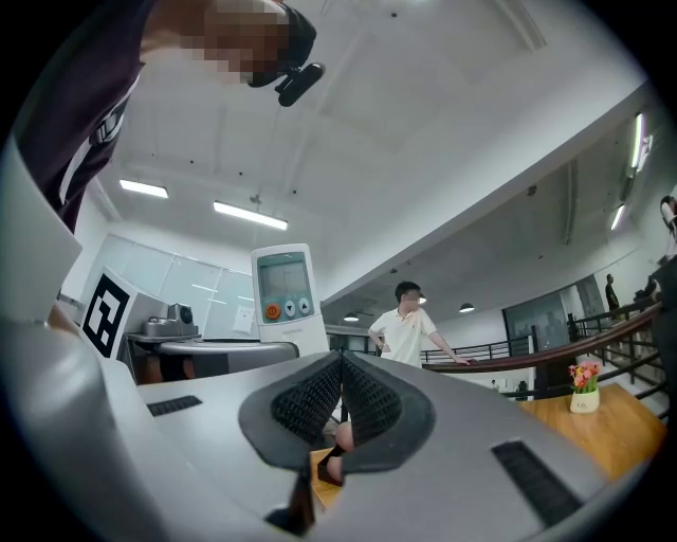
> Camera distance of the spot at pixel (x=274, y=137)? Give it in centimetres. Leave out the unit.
208.3
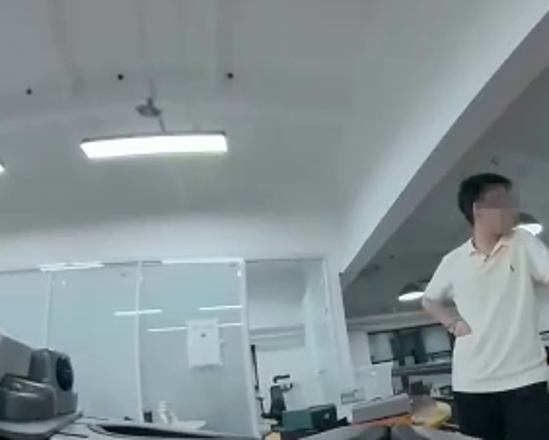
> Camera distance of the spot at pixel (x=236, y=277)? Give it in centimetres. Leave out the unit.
357.7
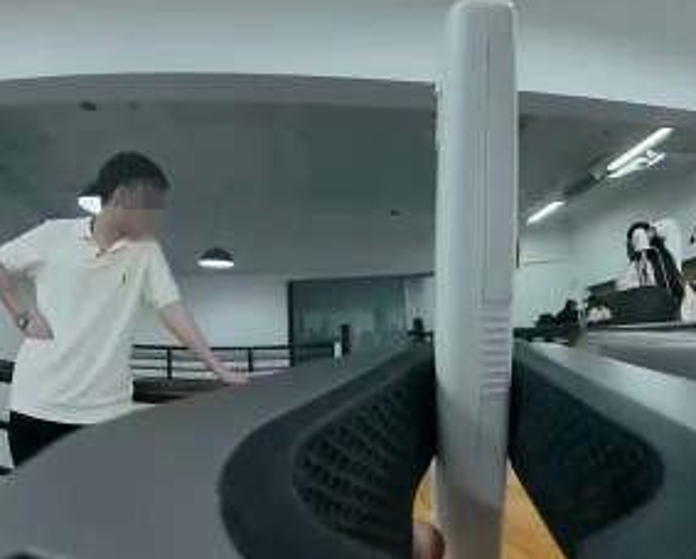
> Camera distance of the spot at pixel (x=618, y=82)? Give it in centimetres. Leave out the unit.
158.3
